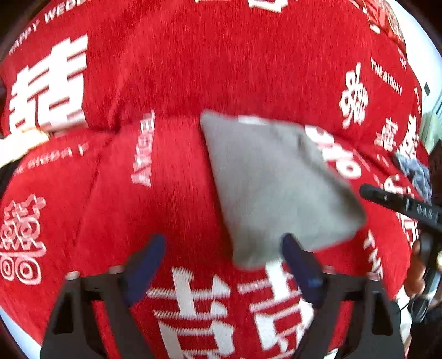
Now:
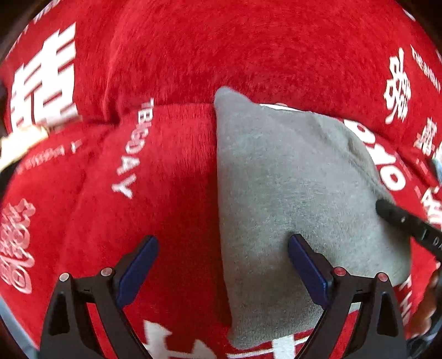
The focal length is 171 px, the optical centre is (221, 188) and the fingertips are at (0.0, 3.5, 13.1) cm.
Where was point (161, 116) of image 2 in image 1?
[162, 126]
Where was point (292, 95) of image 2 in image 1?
[263, 110]
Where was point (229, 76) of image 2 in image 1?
[215, 97]
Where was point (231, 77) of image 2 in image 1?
[217, 97]
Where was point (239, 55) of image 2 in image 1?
[224, 81]
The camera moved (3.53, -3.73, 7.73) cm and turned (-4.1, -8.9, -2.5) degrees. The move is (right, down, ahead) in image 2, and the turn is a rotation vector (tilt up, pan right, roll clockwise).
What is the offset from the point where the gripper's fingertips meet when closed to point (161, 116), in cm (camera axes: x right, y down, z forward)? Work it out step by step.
Same point in image 1: (162, 126)
Lens distortion: large, but it mostly cancels out here
Without the rotation = (162, 126) rotated by (4.1, 8.9, 2.5) degrees = (192, 113)
Disparity in x = 192 - 161 = 31 px
Pixels from centre = 192 - 221 = -29 px
Depth = (focal length × move right - pixels from centre × move ahead) / disparity = (171 × 3.53 - (-29) × 7.73) / 31 = (603.63 - (-224.17)) / 31 = 827.8 / 31 = 26.7 cm
Right of the camera ≈ -10.6 cm
Down from the camera ≈ -12.6 cm
Offset = (right, down, depth) - fingertips = (-10.6, -12.6, 26.7) - (0.0, 3.5, 13.1) = (-10.6, -16.1, 13.6) cm
Between the fingers? no
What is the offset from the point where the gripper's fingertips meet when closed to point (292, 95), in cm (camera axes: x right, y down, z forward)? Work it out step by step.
Same point in image 1: (263, 110)
Lens distortion: too large to triangulate
Estimated depth ≈ 25.1 cm
Right of the camera ≈ 12.4 cm
Down from the camera ≈ -16.3 cm
Offset = (right, down, depth) - fingertips = (12.4, -16.3, 25.1) - (0.0, 3.5, 13.1) = (12.4, -19.8, 12.0) cm
Between the fingers? no
